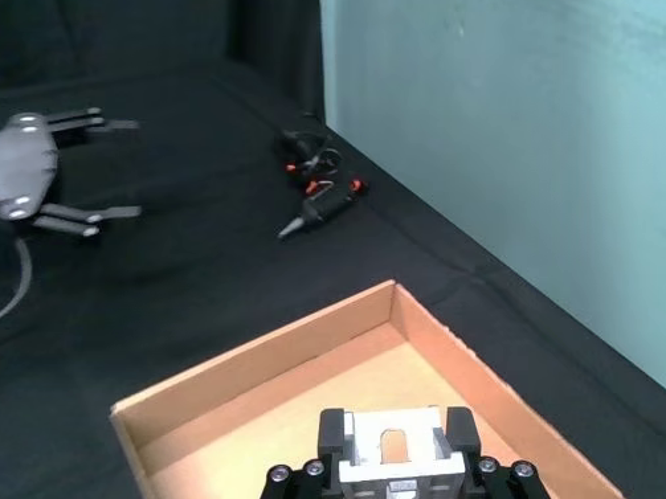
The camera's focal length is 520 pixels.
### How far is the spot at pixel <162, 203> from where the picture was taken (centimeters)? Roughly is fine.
51cm.

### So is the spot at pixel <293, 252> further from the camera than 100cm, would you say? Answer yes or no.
No.

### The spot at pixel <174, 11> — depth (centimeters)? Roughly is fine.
82cm.

